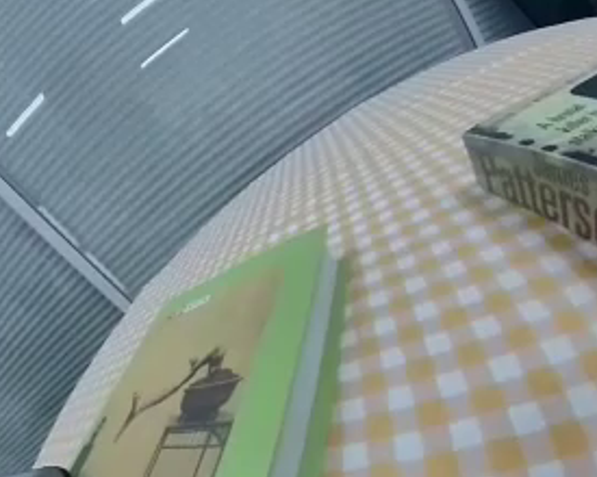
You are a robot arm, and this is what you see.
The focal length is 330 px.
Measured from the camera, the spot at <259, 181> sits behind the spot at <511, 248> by 45.7 cm.
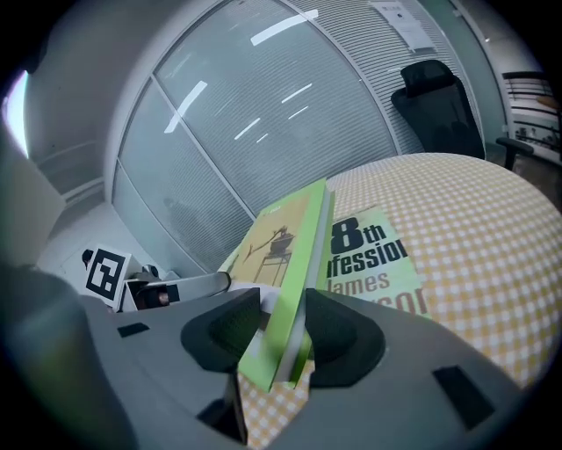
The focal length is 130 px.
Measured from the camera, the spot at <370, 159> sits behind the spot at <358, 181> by 23.7 cm.
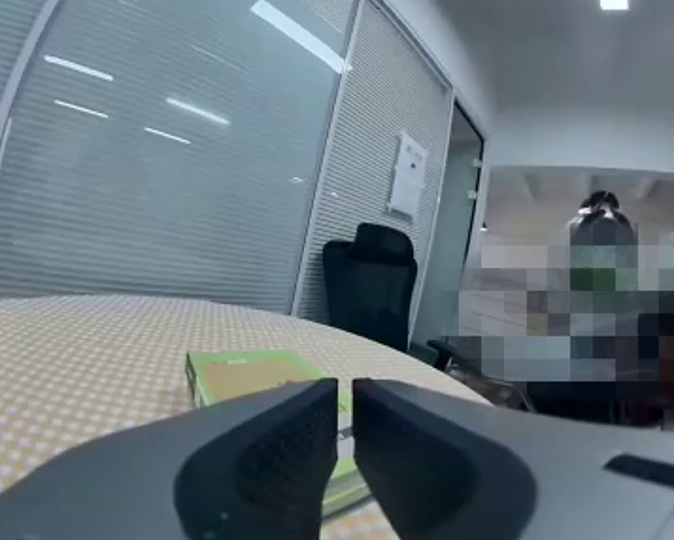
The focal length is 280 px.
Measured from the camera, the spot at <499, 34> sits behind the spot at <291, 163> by 102.8 cm.
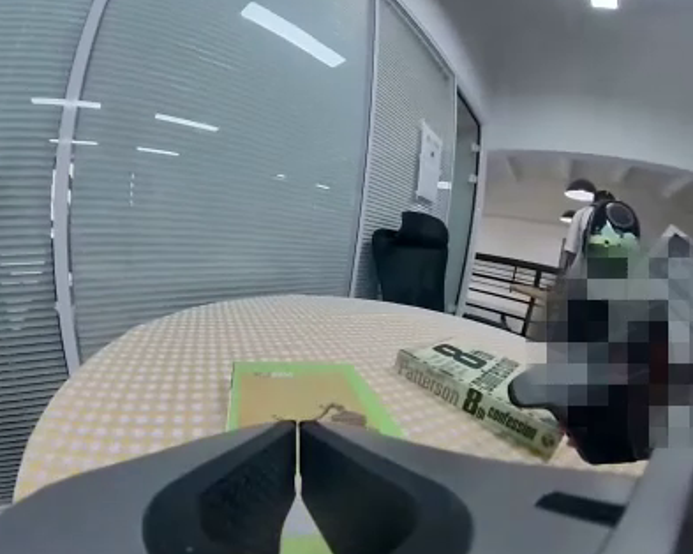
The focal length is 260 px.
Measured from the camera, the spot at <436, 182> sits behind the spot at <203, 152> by 116.8 cm.
